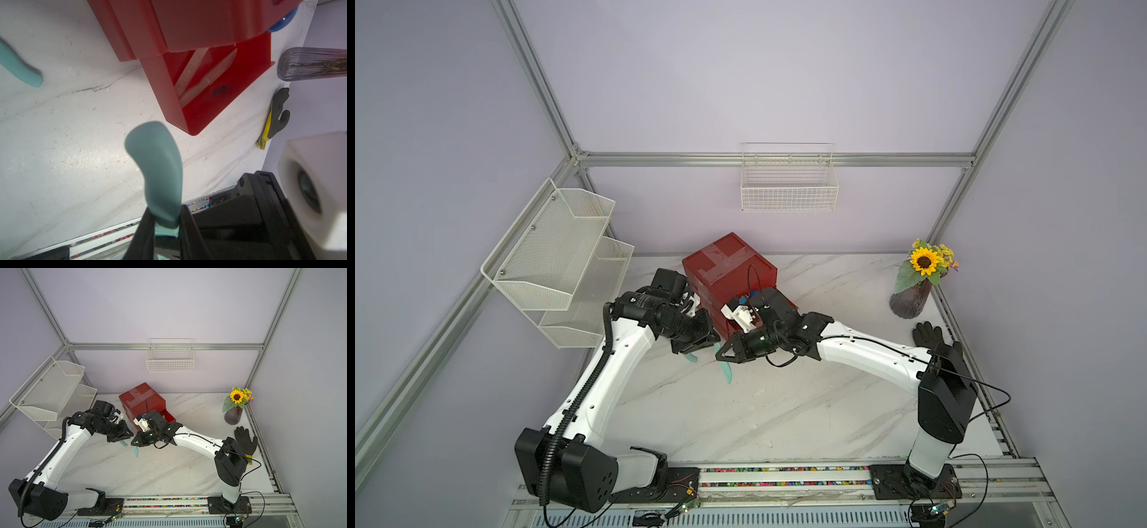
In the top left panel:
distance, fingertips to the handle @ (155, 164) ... 0.04 m.
